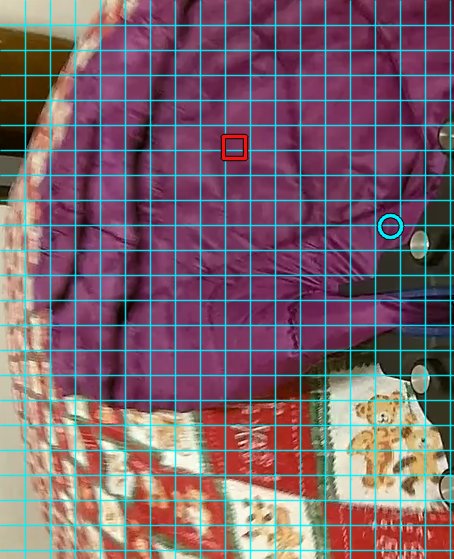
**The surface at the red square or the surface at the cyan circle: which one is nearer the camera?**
the surface at the cyan circle

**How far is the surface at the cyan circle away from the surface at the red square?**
10.7 cm

